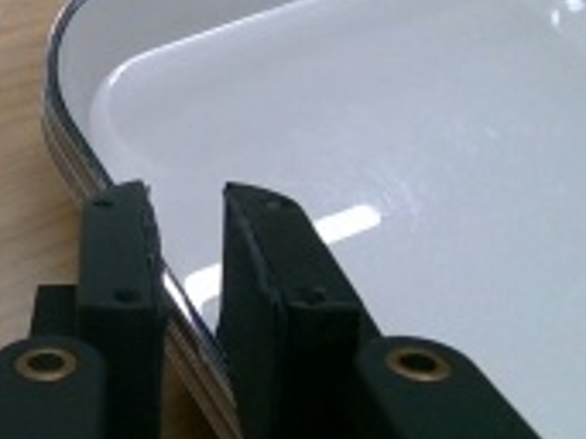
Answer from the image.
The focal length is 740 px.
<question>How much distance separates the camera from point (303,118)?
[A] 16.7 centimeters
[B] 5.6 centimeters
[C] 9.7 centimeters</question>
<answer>A</answer>
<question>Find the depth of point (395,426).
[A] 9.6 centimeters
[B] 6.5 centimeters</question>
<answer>B</answer>
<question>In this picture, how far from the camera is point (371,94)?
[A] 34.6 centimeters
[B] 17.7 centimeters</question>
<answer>B</answer>
